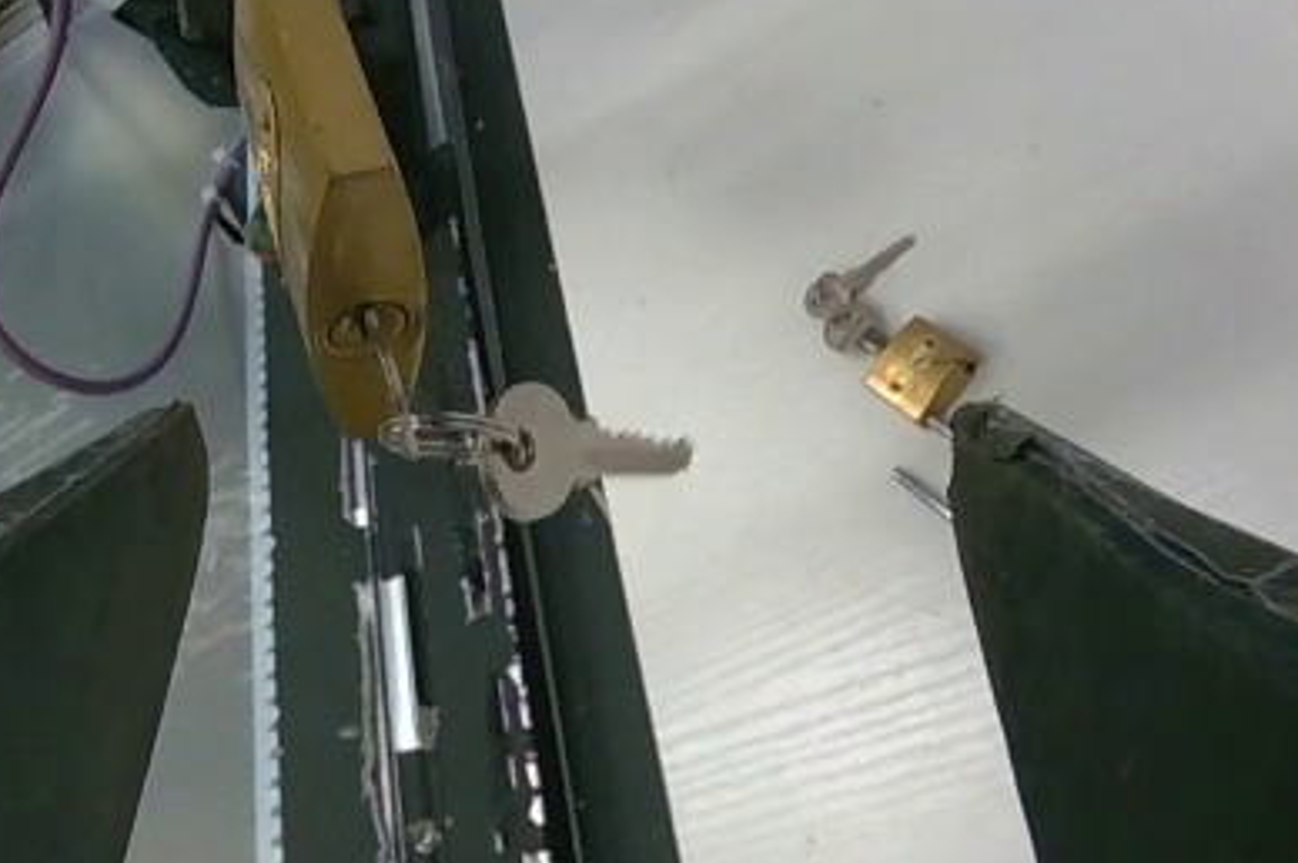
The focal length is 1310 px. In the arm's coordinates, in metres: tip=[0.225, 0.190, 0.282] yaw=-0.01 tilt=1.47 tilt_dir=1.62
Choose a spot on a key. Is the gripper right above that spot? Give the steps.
Key: pixel (560, 453)
Going straight down, the gripper lands at: (1100, 813)
Offset right in the picture ~ -0.022 m
Offset up in the picture ~ 0.015 m
Picture right, in the arm's axes = (cos(yaw), sin(yaw)) = (cos(-0.01), sin(-0.01)) = (1.000, -0.010)
Picture up, in the arm's axes = (-sin(yaw), cos(yaw)) = (0.010, 1.000)
Move = offset right * picture right + offset up * picture up = -0.022 * (1.000, -0.010) + 0.015 * (0.010, 1.000) = (-0.022, 0.015) m
New position = tip + move = (0.225, 0.190) + (-0.022, 0.015) = (0.203, 0.205) m
Length of the move = sqrt((-0.022)**2 + 0.015**2) = 0.027 m
Lined up (within 0.02 m)? 0.027 >= 0.02, so no
